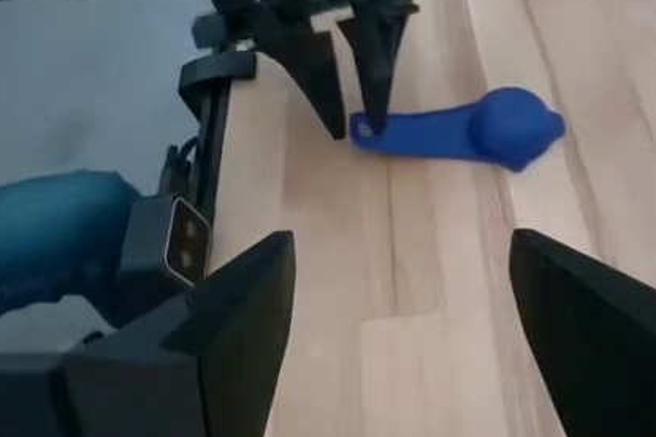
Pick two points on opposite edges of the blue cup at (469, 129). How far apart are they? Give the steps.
True size ≈ 13.3 cm
Endpoints: (350, 129), (564, 129)
Apparent size = 564 - 350 = 214 px
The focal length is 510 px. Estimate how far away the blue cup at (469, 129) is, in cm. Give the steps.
Depth = focal length × true size / apparent size = 510 × 13.3 / 214 = 31.7 cm
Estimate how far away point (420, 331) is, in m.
0.268
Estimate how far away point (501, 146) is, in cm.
30.8
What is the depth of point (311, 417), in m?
0.254
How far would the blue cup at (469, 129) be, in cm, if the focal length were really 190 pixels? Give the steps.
Depth = focal length × true size / apparent size = 190 × 13.3 / 214 = 11.8 cm
